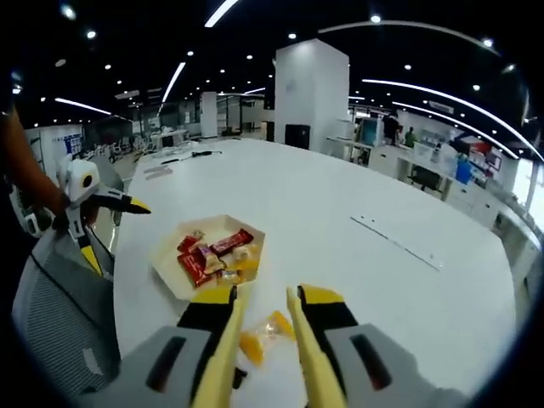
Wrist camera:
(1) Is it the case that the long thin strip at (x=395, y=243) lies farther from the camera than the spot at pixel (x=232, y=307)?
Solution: Yes
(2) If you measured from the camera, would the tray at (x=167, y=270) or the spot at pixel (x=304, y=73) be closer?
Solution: The tray at (x=167, y=270)
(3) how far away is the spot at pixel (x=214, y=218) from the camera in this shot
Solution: ~38.6 cm
